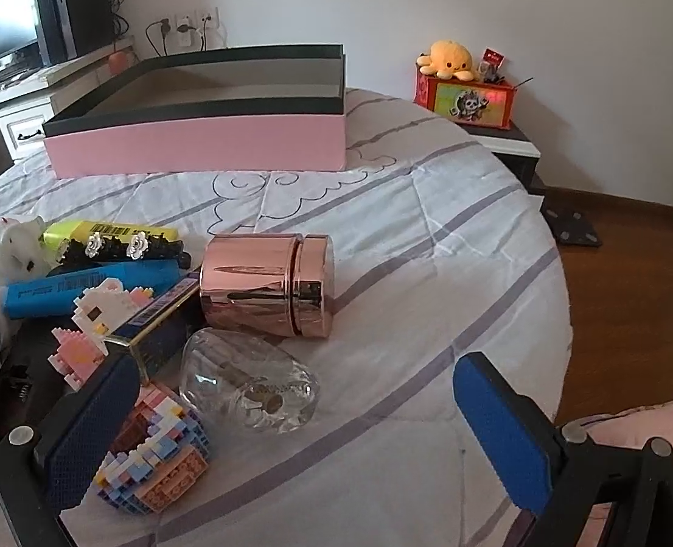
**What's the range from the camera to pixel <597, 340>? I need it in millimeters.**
Around 1009 millimeters

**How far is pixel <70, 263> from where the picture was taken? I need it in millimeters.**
Around 184 millimeters

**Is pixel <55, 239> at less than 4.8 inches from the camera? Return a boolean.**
False

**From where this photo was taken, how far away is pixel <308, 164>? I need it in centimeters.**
Around 28.0 centimeters

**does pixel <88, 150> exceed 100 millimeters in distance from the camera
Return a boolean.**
True

